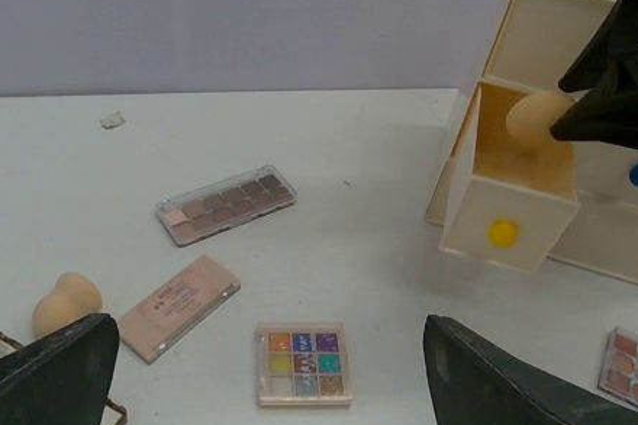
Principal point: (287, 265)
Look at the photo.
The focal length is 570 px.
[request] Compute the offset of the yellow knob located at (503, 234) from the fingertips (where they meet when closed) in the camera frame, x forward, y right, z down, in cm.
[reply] [24.8, 15.6, -3.8]
